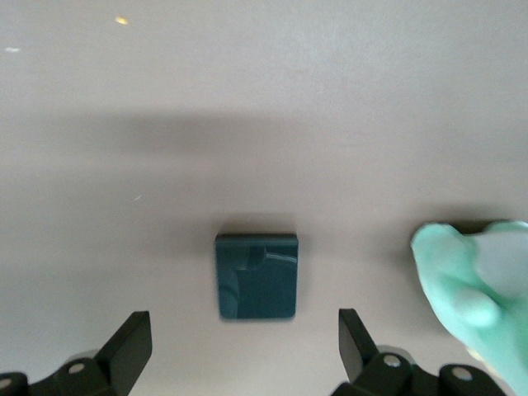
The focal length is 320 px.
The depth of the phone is 277 mm.
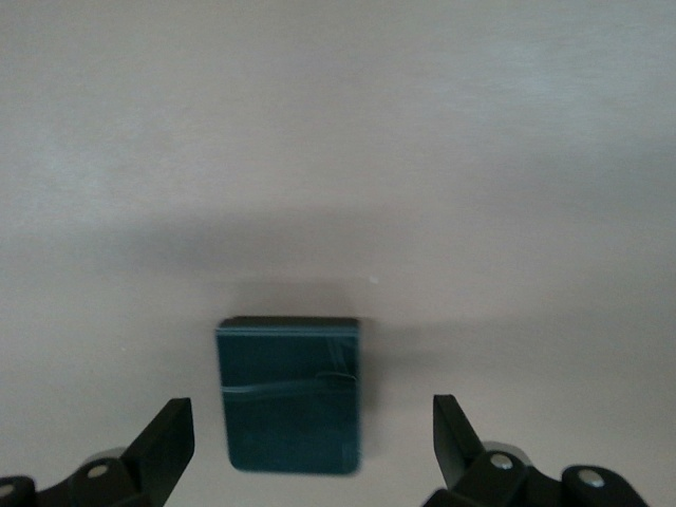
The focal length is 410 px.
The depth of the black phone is 202 mm.
